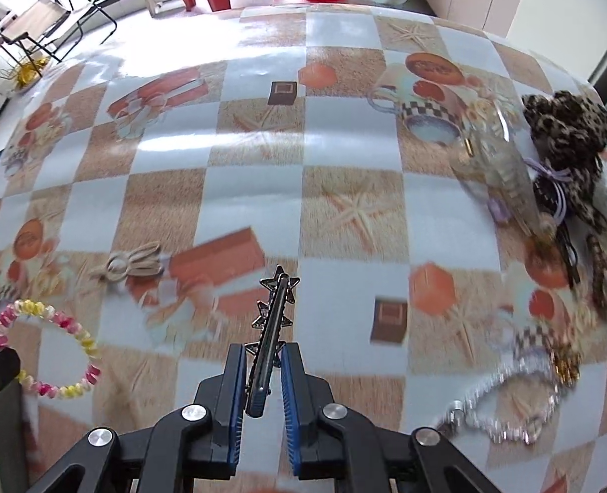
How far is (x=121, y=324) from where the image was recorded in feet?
0.563

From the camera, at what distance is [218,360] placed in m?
0.163

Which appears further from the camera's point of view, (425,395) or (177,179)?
(177,179)

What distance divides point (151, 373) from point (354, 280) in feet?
0.447

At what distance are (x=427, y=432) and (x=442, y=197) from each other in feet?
0.527

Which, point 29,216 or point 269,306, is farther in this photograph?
point 29,216

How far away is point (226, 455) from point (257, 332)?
0.365ft

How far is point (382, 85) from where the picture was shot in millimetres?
215

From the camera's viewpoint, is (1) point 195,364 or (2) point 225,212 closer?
(1) point 195,364

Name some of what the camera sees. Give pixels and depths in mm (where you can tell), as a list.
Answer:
- leopard scrunchie [569, 131]
- beige bow clip [132, 263]: 184 mm
- silver chain [504, 400]

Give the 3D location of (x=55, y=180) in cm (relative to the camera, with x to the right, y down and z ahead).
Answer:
(-22.9, -7.0, 21.6)

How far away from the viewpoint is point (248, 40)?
0.239 m

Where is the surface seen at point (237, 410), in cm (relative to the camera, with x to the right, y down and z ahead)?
(-1.7, 4.4, 7.2)

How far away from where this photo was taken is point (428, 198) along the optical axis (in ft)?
0.618

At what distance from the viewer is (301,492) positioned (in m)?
0.135

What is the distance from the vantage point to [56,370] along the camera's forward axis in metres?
0.161

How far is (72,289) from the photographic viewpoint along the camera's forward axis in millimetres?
181

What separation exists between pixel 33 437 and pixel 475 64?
517 millimetres
